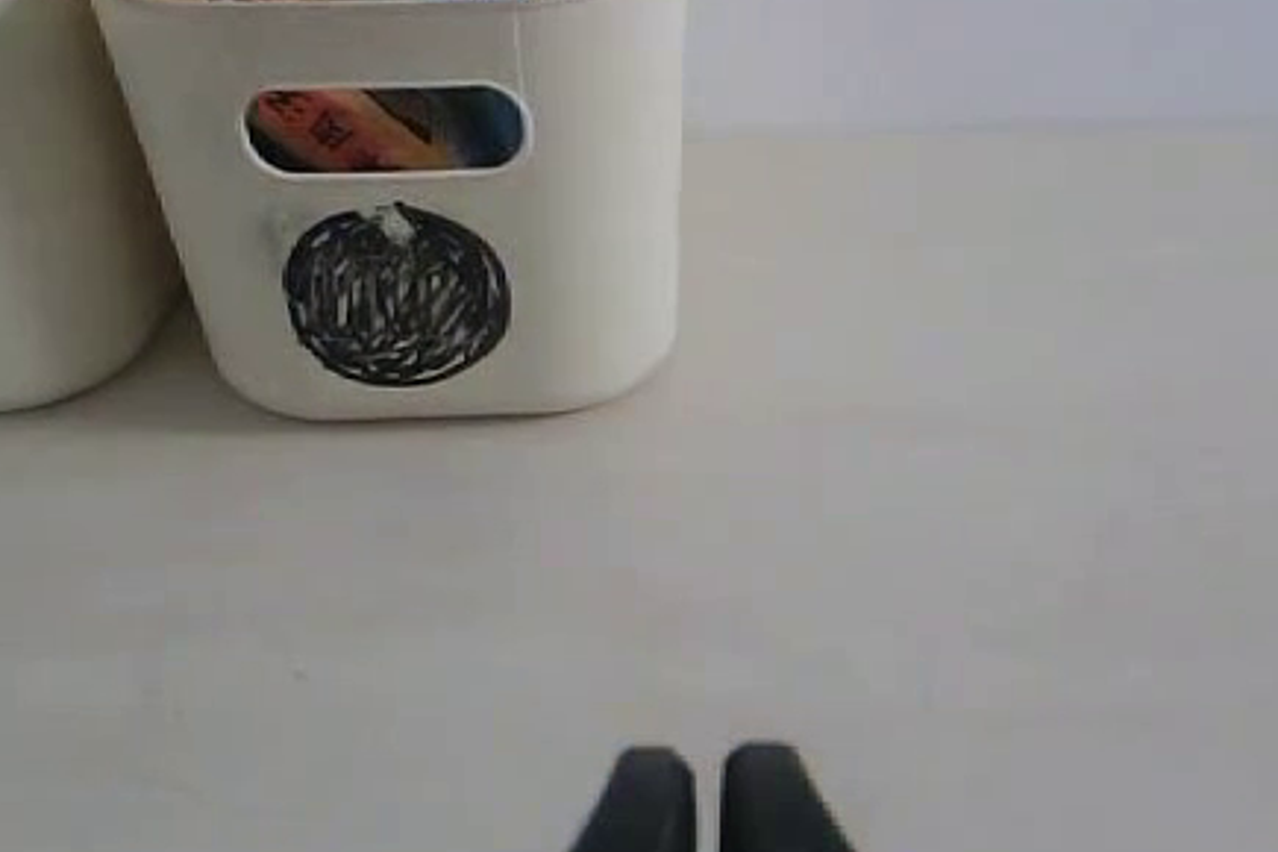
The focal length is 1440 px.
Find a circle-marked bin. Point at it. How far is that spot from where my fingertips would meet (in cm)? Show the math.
Where the fingertips would meet: at (717, 842), depth ≈ 12.0 cm
Circle-marked bin: at (524, 298), depth ≈ 44.7 cm
Ahead = object depth − fingertip depth = 44.7 − 12.0 = 32.7 cm
Right of the fingertips ≈ -6.1 cm
Down from the fingertips ≈ -8.1 cm
Straight-line distance = √(ahead² + right² + down²) = √(32.7² + (-6.1)² + (-8.1)²) = 34.2 cm
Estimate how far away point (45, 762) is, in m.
0.361
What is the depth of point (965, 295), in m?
0.543
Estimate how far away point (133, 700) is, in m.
0.377
